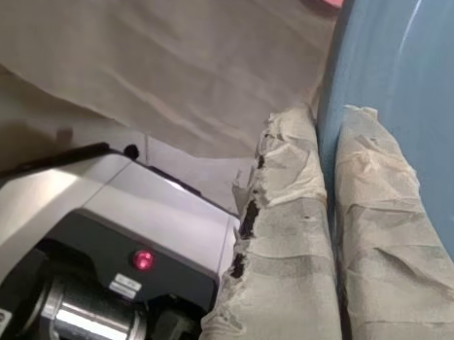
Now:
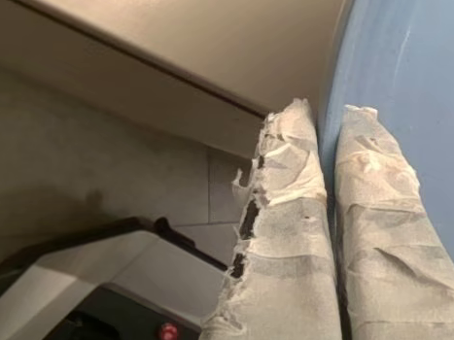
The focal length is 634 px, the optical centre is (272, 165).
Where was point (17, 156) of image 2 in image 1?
out of view
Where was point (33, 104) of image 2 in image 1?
out of view
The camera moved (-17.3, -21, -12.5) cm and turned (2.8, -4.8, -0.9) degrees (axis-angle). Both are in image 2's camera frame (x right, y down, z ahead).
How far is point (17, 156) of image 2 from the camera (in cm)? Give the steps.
In image 1: out of view, so can't triangulate
Estimated depth ≈ 105.6 cm
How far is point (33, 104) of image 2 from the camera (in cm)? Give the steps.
In image 1: out of view, so can't triangulate
Estimated depth ≈ 105.6 cm
